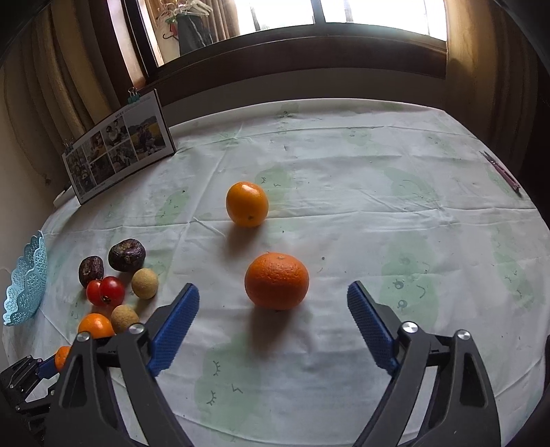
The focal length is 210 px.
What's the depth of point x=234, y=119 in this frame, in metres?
0.382 metres
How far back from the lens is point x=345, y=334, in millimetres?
113 millimetres
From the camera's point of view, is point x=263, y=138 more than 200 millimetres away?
yes
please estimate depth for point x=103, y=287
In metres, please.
0.145 metres
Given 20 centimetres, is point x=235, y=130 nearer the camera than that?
no
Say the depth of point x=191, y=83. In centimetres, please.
58.1 centimetres
